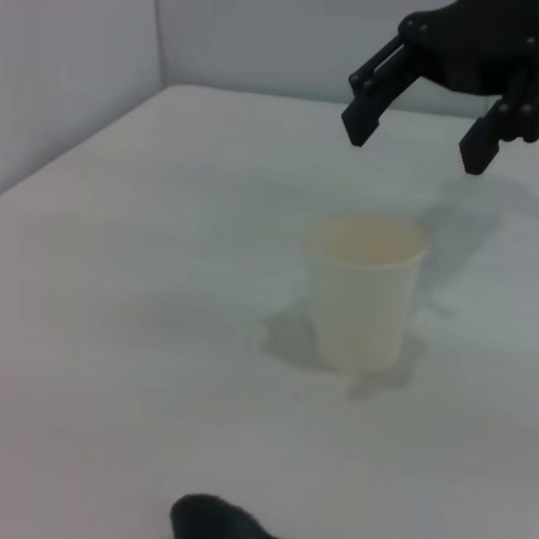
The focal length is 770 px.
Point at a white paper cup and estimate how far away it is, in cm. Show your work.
Pixel: (367, 254)
Opposite edges: (368, 213), (368, 372)
Apparent size = 372 − 213 = 159 px
True size ≈ 9.6 cm
Depth = focal length × true size ÷ apparent size = 770 × 9.6 ÷ 159 = 46.5 cm
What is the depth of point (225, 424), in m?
0.422
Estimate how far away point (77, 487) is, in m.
0.376
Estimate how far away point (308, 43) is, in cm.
87.6
